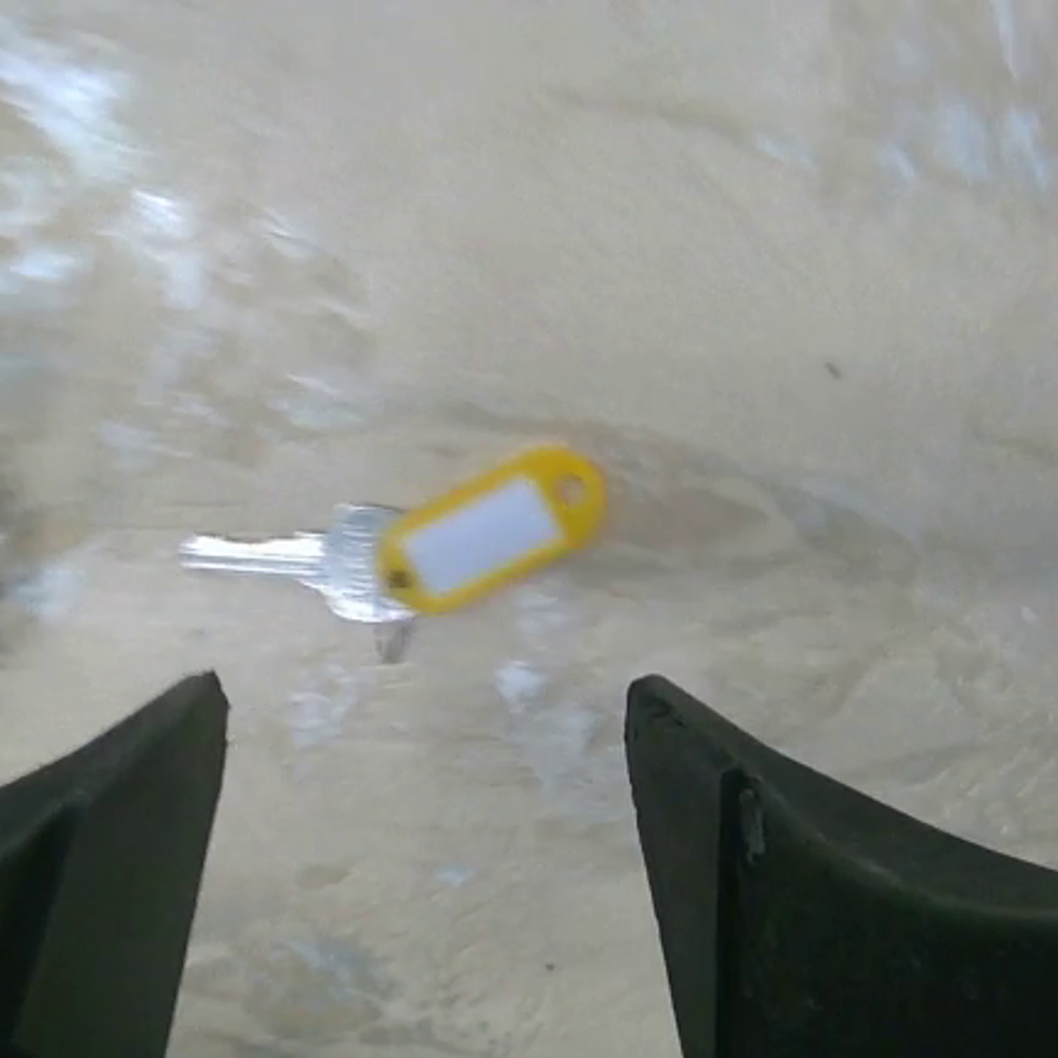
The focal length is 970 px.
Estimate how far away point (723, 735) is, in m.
0.116
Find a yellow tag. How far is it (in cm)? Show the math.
Location: (535, 508)
Edge pixels: (384, 584), (600, 476)
Size in the image = √((600 − 384)² + (584 − 476)²) = 241 px
True size ≈ 5.0 cm
Depth = focal length × true size / size in the image = 970 × 5.0 / 241 = 20.1 cm
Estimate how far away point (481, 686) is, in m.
0.209
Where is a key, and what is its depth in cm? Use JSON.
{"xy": [326, 562], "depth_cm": 20.4}
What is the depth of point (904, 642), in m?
0.190
